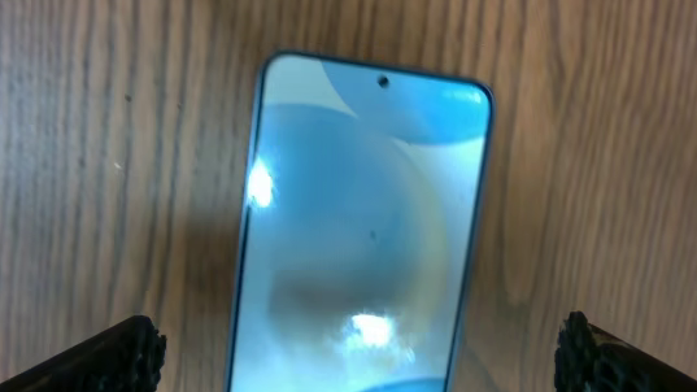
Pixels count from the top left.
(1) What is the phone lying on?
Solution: A wood-grain surface
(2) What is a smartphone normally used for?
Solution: Calls, messages and apps
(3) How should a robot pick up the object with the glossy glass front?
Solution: Grip it gently by its long side edges, without pressing hard on the glass.
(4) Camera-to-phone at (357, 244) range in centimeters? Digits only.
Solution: 14.1
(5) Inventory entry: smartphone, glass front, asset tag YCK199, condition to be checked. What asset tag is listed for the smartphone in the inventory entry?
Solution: The smartphone's asset tag is YCK199.
